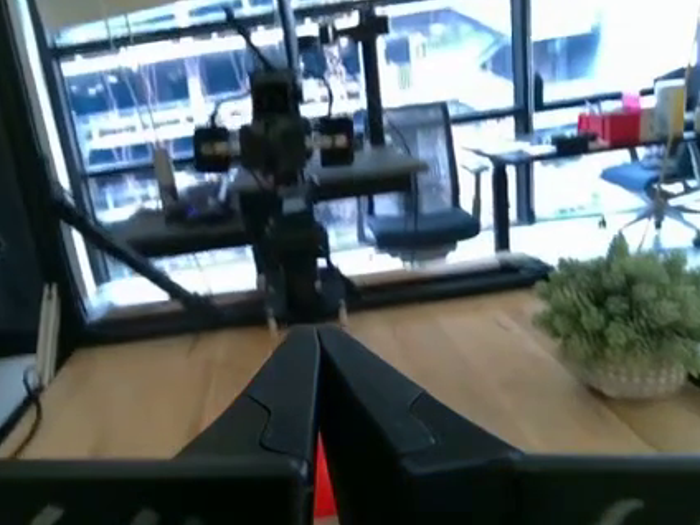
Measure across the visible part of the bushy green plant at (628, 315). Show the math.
Physical size ~ 10.3 cm
Edge pixels: (626, 363), (633, 252)
Size in the image = sqrt((633 - 626)**2 + (363 - 252)**2) = 111 px
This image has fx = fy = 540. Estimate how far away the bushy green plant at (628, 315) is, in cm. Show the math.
Distance = focal length * physical size / size in the image = 540 * 10.3 / 111 = 50.1 cm
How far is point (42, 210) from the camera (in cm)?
76.0
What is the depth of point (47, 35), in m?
3.437
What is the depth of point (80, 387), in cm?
70.6
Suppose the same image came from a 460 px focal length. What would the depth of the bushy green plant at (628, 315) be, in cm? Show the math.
Distance = focal length * physical size / size in the image = 460 * 10.3 / 111 = 42.7 cm
